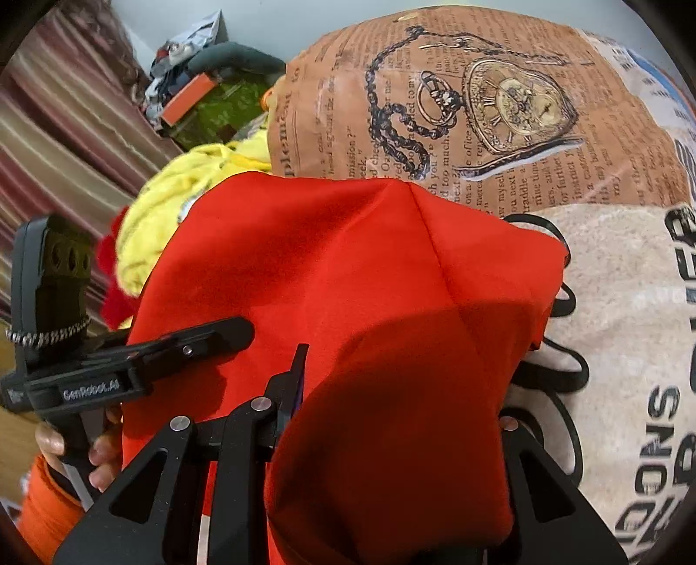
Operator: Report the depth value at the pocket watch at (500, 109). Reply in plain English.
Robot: The scene depth at the pocket watch at (500, 109) is 17.0 centimeters.
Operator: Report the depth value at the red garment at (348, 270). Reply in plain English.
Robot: The scene depth at the red garment at (348, 270) is 11.6 centimeters.
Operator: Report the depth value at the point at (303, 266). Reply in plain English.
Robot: The scene depth at the point at (303, 266) is 14.7 centimeters.
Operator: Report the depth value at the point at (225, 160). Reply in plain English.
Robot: The scene depth at the point at (225, 160) is 25.8 centimeters.
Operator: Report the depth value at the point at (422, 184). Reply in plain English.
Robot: The scene depth at the point at (422, 184) is 21.1 centimeters.
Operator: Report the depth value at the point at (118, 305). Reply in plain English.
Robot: The scene depth at the point at (118, 305) is 31.2 centimeters.
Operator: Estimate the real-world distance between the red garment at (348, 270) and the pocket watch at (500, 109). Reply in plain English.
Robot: From the red garment at (348, 270) to the pocket watch at (500, 109) it is 21.7 centimeters.
